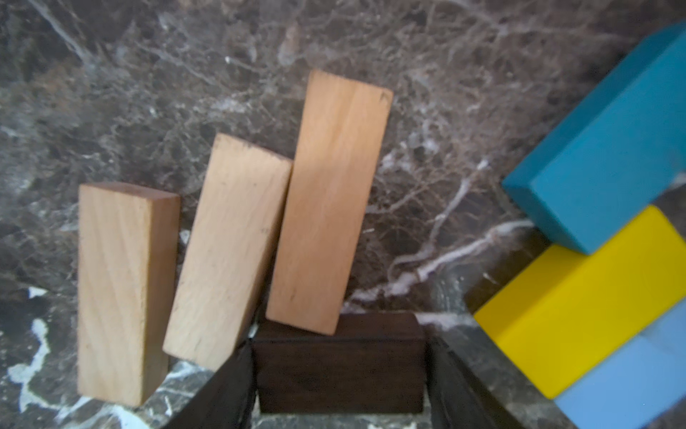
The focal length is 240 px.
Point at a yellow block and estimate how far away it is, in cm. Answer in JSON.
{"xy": [579, 307], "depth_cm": 7.6}
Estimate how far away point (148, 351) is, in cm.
8.8
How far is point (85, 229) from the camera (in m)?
0.08
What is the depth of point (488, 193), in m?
0.09
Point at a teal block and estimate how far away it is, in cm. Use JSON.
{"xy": [608, 148], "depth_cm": 6.8}
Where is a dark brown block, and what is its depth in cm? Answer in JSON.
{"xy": [333, 383], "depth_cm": 8.3}
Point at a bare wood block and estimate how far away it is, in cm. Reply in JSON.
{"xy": [330, 200], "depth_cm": 7.4}
